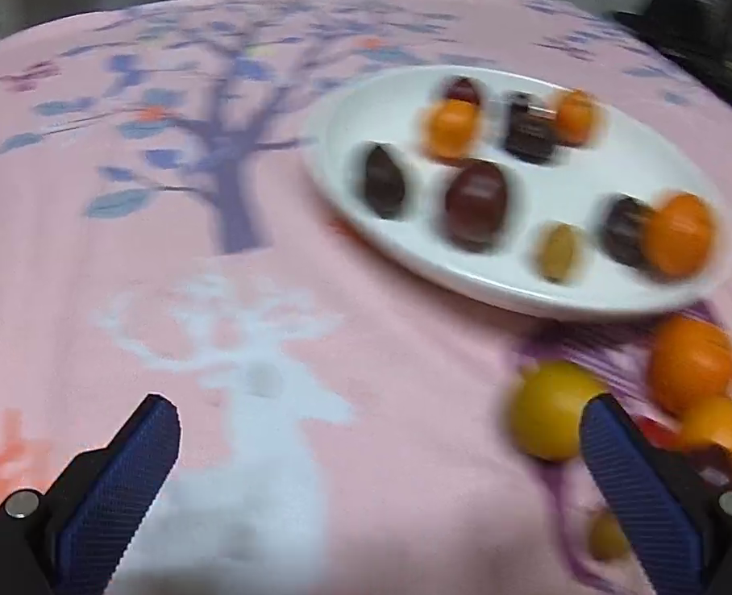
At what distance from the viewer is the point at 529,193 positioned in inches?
11.38

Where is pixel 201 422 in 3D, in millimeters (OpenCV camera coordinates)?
(-63, 48, 178)

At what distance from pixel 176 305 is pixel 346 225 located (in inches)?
3.83

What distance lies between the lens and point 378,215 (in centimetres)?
25.1

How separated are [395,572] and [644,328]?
0.561 feet

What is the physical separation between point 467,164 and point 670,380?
14.0 centimetres

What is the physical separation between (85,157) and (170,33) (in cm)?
24.7

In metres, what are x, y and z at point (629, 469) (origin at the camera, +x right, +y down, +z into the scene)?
(0.053, 0.036, 0.086)

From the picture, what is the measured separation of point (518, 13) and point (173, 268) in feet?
2.063

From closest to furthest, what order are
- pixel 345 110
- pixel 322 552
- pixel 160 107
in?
pixel 322 552
pixel 345 110
pixel 160 107

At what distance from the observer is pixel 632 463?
8.5 cm

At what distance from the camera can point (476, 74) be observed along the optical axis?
14.06 inches

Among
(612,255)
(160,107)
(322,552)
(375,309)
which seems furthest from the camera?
(160,107)

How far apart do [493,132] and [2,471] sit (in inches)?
14.07

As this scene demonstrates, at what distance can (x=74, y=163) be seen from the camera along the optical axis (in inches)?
11.33

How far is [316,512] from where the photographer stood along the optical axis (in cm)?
15.9

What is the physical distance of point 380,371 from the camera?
0.660 feet

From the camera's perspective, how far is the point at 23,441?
0.158 metres

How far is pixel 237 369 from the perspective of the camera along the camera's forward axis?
19.7cm

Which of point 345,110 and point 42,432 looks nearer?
point 42,432

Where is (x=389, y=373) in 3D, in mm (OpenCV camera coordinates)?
(10, 31, 201)

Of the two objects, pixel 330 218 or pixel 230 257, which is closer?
pixel 230 257

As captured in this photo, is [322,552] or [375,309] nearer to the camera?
[322,552]
